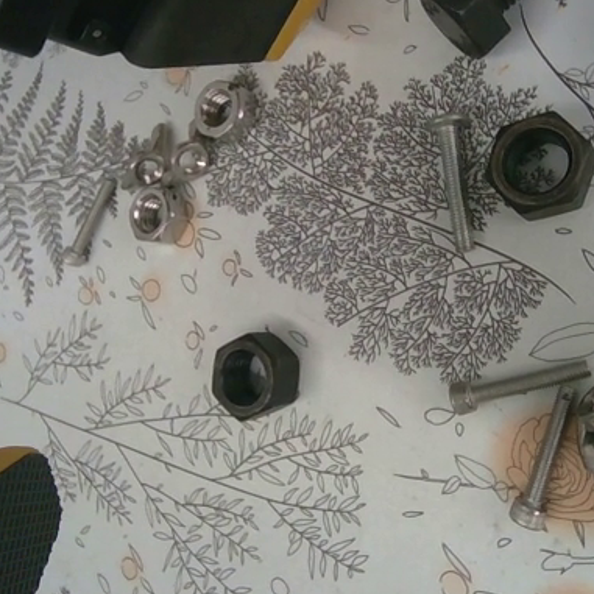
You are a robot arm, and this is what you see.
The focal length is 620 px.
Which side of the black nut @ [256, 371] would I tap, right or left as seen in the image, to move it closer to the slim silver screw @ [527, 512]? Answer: left
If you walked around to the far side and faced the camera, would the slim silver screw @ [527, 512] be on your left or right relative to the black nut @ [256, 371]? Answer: left
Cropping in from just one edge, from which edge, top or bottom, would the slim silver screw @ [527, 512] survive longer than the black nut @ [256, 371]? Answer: top
